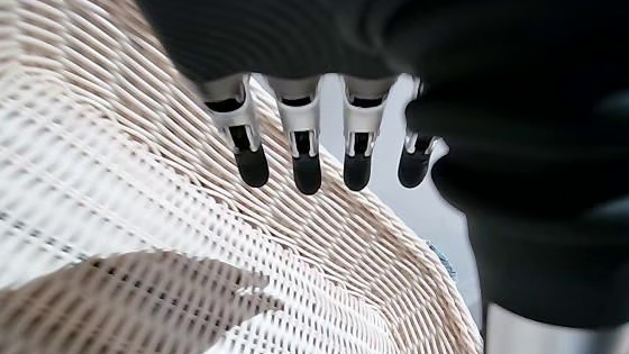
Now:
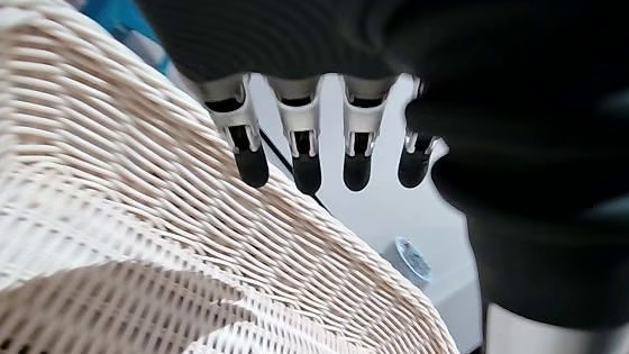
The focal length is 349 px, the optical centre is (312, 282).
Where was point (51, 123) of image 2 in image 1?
[53, 36]
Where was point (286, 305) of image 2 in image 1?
[285, 247]
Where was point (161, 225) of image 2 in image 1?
[156, 150]
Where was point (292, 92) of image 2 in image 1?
on the gripper
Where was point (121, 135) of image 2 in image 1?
[119, 54]
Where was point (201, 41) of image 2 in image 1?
on the gripper
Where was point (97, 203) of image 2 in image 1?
[94, 119]
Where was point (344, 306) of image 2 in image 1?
[345, 255]
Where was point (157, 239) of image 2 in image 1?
[152, 162]
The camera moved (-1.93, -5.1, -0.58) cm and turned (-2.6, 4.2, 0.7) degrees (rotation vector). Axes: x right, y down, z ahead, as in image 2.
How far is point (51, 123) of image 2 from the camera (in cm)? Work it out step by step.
In image 1: (53, 36)
Lens distortion: small
With the camera's turn undone = (53, 36) rotated by (2.6, -4.2, -0.7) degrees = (-3, -1)
Parallax in y = -1 − 123 = -124 px
Pixels from centre = -1 − 282 = -283 px
Depth = (focal length × move down − pixels from centre × move ahead) / parallax = (349 × (-5.1) − (-283) × (-0.58)) / (-124) = (-1779.9 − 164.14) / (-124) = -1944.04 / (-124) = 15.7 cm
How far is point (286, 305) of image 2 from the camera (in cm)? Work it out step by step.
In image 1: (285, 247)
Lens distortion: small
With the camera's turn undone = (285, 247) rotated by (2.6, -4.2, -0.7) degrees = (258, 231)
Parallax in y = 231 − 305 = -74 px
Pixels from centre = 231 − 282 = -51 px
Depth = (focal length × move down − pixels from centre × move ahead) / parallax = (349 × (-5.1) − (-51) × (-0.58)) / (-74) = (-1779.9 − 29.58) / (-74) = -1809.48 / (-74) = 24.5 cm
